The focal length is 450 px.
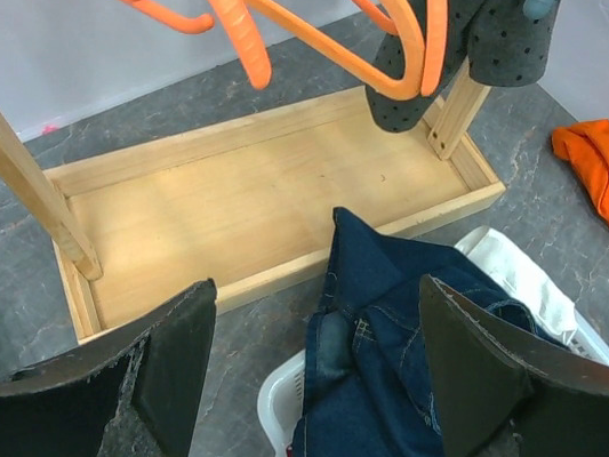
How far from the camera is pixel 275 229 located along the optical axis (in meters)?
0.604

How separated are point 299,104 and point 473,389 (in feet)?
1.953

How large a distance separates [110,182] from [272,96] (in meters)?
0.279

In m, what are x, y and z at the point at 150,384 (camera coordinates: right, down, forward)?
(-0.032, 0.032, 0.093)

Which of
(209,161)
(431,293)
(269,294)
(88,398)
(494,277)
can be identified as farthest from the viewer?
(209,161)

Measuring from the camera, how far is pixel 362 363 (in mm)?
412

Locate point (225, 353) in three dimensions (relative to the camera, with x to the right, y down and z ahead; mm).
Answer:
(-93, 148, 530)

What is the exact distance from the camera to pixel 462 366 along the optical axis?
10.4 centimetres

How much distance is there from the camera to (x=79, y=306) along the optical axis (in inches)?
19.09

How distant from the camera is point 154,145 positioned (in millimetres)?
589

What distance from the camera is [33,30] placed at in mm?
536

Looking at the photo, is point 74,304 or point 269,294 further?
point 269,294

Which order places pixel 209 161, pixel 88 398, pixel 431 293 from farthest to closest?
pixel 209 161 > pixel 431 293 > pixel 88 398

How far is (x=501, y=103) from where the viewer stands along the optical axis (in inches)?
30.28

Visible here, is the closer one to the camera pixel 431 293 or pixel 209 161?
pixel 431 293

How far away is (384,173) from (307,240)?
165 millimetres

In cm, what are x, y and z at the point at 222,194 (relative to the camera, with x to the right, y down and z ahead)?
(-11.2, -4.6, 61.9)

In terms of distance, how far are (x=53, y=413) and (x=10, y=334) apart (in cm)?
55.1

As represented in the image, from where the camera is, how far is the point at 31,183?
37.8 cm

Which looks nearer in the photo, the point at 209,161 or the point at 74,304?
the point at 74,304

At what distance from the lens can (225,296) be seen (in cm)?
50.9

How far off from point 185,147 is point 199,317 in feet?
1.694

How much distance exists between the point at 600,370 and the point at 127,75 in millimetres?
707
